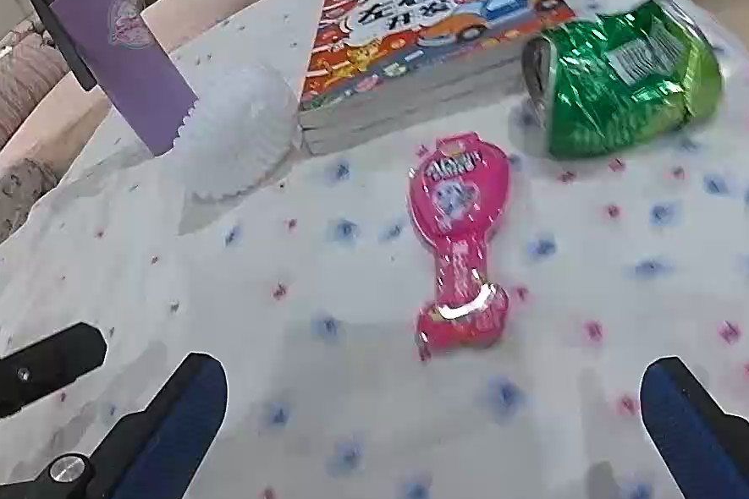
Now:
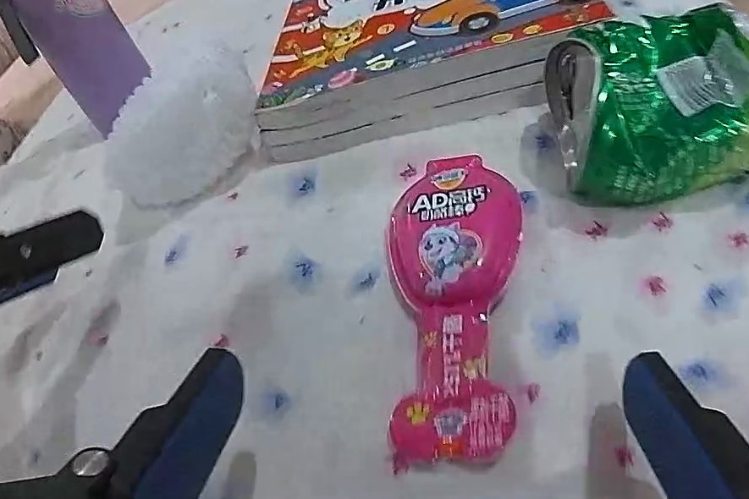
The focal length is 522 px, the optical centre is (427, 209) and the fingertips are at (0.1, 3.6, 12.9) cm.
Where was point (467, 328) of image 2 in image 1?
[471, 250]
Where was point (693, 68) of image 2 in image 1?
[636, 49]
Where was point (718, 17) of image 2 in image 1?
[653, 8]
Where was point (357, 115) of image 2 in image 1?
[379, 112]
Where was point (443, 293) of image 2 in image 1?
[451, 227]
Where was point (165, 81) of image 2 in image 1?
[216, 99]
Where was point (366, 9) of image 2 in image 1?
[380, 30]
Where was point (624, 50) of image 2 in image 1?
[581, 41]
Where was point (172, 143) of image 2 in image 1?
[226, 148]
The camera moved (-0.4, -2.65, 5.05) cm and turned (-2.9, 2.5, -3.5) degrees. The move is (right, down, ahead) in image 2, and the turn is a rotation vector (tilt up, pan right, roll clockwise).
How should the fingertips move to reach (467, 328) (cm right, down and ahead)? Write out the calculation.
Match in image 1: (471, 250)
Lens distortion: small
With the camera's turn undone = (471, 250) rotated by (2.9, -2.5, 3.5) degrees = (446, 225)
Disparity in y = 225 - 328 = -103 px
Pixels from centre = 225 - 209 = 16 px
Depth = (focal length · move down - pixels from centre · move ahead) / disparity = (522 · (-2.65) - 16 · 5.05) / (-103) = (-1383.3 - 80.8) / (-103) = -1464.1 / (-103) = 14.2 cm
Right of the camera = (x - centre x) · depth / focal length = (467 - 427) · 14.2 / 522 = 1.1 cm
Down from the camera = (y - centre y) · depth / focal length = (328 - 209) · 14.2 / 522 = 3.2 cm
Offset = (right, down, depth) - fingertips = (1.1, 3.2, 14.2) - (0.1, 3.6, 12.9) = (1.0, -0.4, 1.3) cm
Between the fingers? maybe
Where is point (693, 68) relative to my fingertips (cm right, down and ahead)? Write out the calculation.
Match in image 1: (636, 49)
Lens distortion: too large to triangulate
Depth ≈ 15.1 cm
Right of the camera ≈ 8.7 cm
Down from the camera ≈ -4.6 cm
Offset = (right, down, depth) - fingertips = (8.7, -4.6, 15.1) - (0.1, 3.6, 12.9) = (8.6, -8.2, 2.2) cm
Between the fingers? no
